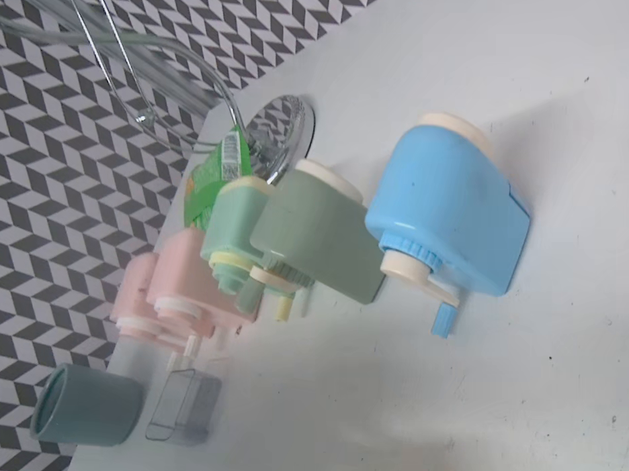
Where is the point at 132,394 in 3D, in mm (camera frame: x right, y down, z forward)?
(-187, 163, 540)

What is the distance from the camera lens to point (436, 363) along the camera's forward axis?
0.830ft

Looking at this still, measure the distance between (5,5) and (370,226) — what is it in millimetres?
742

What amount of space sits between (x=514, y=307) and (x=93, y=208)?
2.369 feet

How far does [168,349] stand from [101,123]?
17.41 inches

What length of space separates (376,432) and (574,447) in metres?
0.122

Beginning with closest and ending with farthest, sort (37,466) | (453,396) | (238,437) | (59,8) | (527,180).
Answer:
(453,396) → (527,180) → (238,437) → (37,466) → (59,8)

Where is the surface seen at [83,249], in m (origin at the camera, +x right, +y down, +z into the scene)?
(-0.324, 0.028, 0.788)

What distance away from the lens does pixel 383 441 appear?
0.258 metres

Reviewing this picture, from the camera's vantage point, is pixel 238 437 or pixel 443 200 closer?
pixel 443 200

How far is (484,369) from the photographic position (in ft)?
0.747

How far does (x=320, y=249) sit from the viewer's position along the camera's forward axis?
0.311 metres

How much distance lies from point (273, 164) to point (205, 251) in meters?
0.163

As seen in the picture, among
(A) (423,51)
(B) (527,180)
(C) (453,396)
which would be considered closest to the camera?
(C) (453,396)

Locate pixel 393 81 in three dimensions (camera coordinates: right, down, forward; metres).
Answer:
(0.076, -0.130, 0.427)

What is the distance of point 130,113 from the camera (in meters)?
0.864

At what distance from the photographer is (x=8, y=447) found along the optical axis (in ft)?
2.250

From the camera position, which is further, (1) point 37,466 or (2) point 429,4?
(1) point 37,466

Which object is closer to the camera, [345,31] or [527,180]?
[527,180]

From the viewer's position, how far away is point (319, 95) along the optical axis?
0.524 metres

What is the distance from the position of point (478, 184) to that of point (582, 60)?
128mm

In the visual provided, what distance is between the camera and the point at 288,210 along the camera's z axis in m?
0.310

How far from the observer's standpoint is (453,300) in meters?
0.258
